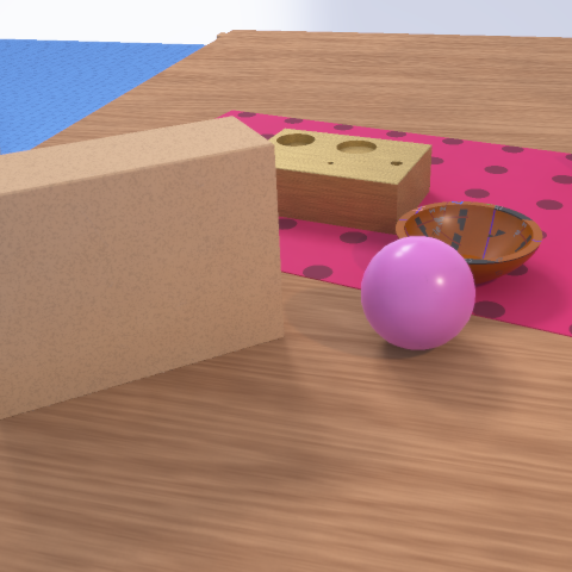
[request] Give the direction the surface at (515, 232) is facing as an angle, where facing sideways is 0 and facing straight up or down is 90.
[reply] 35°
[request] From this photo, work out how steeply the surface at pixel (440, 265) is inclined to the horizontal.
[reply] 35°
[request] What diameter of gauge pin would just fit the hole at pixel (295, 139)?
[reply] 28 mm
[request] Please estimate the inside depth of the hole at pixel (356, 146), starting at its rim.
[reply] 4 mm
